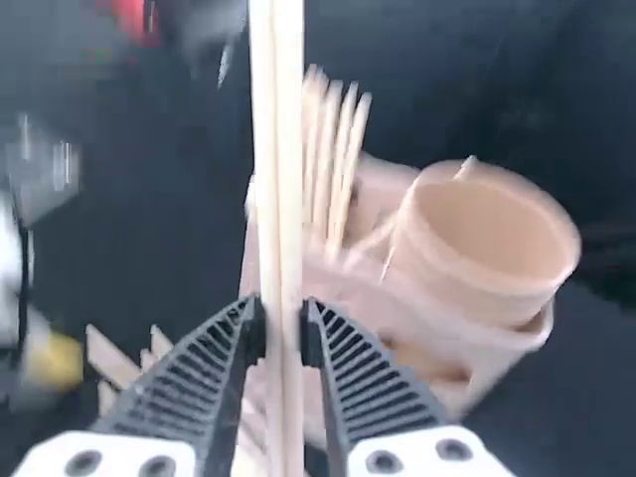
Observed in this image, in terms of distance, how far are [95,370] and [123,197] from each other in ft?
0.507

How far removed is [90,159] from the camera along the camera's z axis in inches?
16.11

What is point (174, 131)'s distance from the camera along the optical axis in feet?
1.492

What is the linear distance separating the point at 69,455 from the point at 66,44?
58.2cm

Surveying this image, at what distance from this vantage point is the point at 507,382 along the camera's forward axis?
1.090ft

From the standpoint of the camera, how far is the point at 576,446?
309 mm

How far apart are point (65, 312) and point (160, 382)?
0.255 metres

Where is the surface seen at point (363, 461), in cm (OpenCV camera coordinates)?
(0.8, 3.7, 7.4)

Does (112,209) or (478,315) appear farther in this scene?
(112,209)

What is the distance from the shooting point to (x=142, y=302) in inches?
12.54

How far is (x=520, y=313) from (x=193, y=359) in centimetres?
15.5

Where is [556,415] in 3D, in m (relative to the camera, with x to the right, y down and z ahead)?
(0.173, 0.131, 0.321)

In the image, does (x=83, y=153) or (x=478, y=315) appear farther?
(x=83, y=153)

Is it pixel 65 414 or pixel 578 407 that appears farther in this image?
pixel 578 407

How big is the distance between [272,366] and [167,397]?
0.153 feet

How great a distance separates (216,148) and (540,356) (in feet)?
1.115

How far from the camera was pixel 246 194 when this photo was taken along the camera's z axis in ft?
1.356

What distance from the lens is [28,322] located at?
0.296 m

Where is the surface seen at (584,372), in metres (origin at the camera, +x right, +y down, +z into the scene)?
(0.210, 0.108, 0.349)

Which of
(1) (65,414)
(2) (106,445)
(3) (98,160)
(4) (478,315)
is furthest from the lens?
(3) (98,160)

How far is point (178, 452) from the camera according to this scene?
7.2 cm

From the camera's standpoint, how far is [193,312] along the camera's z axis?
321mm

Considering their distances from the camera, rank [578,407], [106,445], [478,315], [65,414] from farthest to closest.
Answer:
[578,407]
[65,414]
[478,315]
[106,445]
